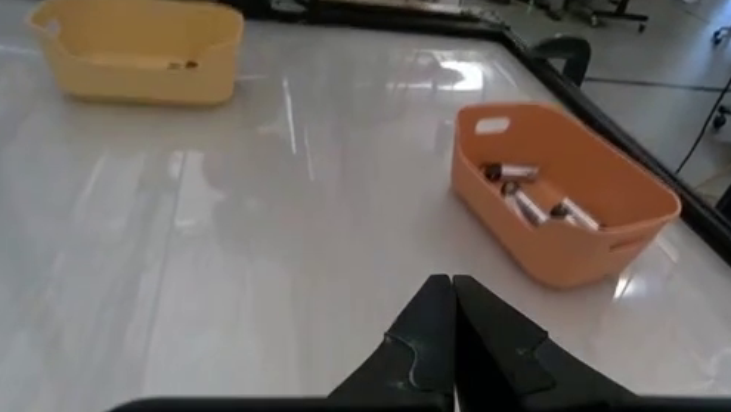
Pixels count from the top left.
Which is at less depth: the spot at (672,73) or the spot at (173,303)?

The spot at (173,303) is the nearer one.

Which sits further from the lens, the spot at (635,239) or the spot at (716,192)?

The spot at (716,192).

The spot at (492,98) or the spot at (112,335), farther from camera?

It's the spot at (492,98).

Range to the spot at (380,34)?

I'd estimate 0.648 m.

what's the real distance the spot at (112,335) to the spot at (492,98)

That's roughly 0.433 m.

If you stretched a string from the spot at (716,192) straight to the spot at (173,303), how long would it be?

Just about 2.589 m.

Could you work out the distance between the spot at (380,34) and the spot at (672,73)?

About 3.743 m apart.

